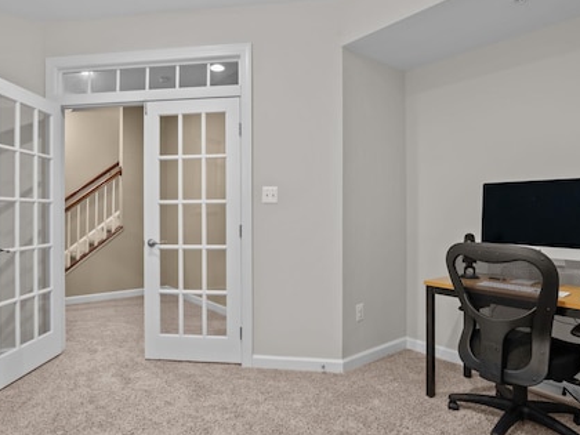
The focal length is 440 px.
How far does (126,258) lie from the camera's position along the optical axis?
5382 mm

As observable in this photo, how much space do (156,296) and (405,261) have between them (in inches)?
76.0

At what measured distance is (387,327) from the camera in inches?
134

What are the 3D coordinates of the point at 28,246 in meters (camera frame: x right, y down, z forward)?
(-1.77, 0.20, 2.79)

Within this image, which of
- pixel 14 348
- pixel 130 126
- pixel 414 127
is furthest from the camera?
pixel 130 126

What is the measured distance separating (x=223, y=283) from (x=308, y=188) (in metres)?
0.92

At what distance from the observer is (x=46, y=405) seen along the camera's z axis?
2.31m

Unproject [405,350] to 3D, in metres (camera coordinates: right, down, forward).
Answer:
(0.88, 1.03, 3.54)

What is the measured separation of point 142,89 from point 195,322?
175 centimetres

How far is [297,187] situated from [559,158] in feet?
5.16

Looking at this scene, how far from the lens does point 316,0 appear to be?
299cm

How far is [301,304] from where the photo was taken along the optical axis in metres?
3.05

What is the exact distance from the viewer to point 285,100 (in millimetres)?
3021

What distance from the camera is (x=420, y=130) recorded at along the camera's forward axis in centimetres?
348

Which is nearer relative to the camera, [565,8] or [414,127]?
[565,8]

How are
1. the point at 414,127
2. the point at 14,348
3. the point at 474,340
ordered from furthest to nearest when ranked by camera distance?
the point at 414,127, the point at 14,348, the point at 474,340

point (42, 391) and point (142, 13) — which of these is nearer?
point (42, 391)

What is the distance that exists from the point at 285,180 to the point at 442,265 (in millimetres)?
1361

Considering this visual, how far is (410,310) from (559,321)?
1.05 meters

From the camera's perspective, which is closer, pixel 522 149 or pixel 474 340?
pixel 474 340

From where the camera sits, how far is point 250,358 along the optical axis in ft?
9.94

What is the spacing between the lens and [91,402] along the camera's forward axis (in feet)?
7.79

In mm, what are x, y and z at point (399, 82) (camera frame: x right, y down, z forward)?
(837, -1051, 3503)
